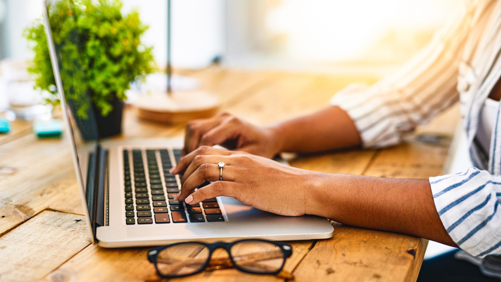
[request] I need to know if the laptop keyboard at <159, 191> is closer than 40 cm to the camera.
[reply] no
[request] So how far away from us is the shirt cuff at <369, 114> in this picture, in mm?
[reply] Around 991 mm.
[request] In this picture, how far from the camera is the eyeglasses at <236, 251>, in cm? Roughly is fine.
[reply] It's 64 cm away.
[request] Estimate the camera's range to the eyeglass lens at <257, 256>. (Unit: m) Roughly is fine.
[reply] The eyeglass lens at <257, 256> sits about 0.64 m away.
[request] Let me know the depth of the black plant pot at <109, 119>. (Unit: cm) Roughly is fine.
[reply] Looks like 98 cm.
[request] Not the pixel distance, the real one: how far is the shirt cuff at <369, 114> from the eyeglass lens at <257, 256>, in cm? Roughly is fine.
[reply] Approximately 42 cm.
